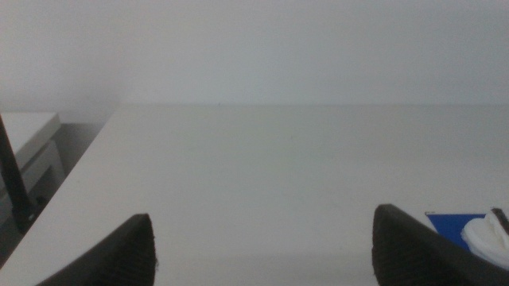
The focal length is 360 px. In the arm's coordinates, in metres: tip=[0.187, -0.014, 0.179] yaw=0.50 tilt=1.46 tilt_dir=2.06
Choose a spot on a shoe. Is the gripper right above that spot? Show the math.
Shoe: pixel (491, 237)
Where the gripper would land: below the image
Gap right in the image ≈ 0.226 m
Gap up in the image ≈ 0.168 m
Image right, in the arm's axes = (cos(yaw), sin(yaw)) = (cos(0.50), sin(0.50)) = (0.878, 0.479)
Image up, in the arm's axes = (-sin(yaw), cos(yaw)) = (-0.479, 0.878)
Move = gap right × image right + gap up × image up = 0.226 × (0.878, 0.479) + 0.168 × (-0.479, 0.878) = (0.118, 0.256) m
New position = tip + move = (0.187, -0.014) + (0.118, 0.256) = (0.305, 0.242) m
Distance to move = √(0.118² + 0.256²) = 0.282 m
Lined up (within 0.02 m)? 0.282 ≥ 0.02, so no
